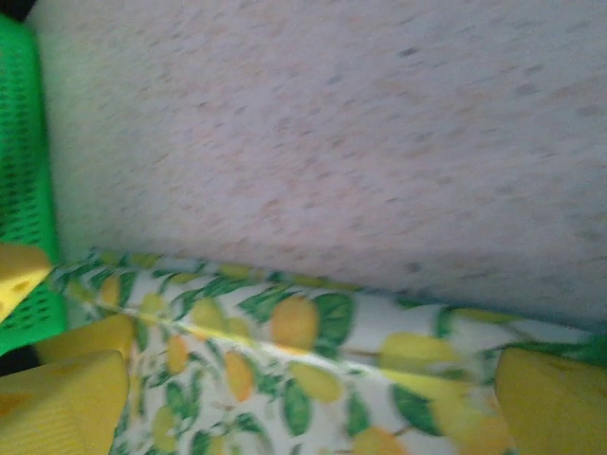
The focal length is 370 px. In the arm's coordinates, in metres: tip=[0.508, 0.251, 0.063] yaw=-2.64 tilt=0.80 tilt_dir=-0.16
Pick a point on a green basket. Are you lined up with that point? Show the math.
Green basket: pixel (26, 196)
Spot straight below the gripper: (365, 343)
Offset right in the image ≈ -0.314 m
Offset up in the image ≈ 0.065 m
Image right, in the arm's axes = (cos(yaw), sin(yaw)) = (cos(-2.64), sin(-2.64)) = (-0.877, -0.481)
Image up, in the arm's axes = (-sin(yaw), cos(yaw)) = (0.481, -0.877)
Move = offset right · image right + offset up · image up = -0.314 · (-0.877, -0.481) + 0.065 · (0.481, -0.877) = (0.307, 0.094) m
Target = tip + move = (0.508, 0.251) + (0.307, 0.094) = (0.815, 0.345) m
Distance to move = √(0.307² + 0.094²) = 0.321 m
Lined up (within 0.02 m)? 0.321 ≥ 0.02, so no
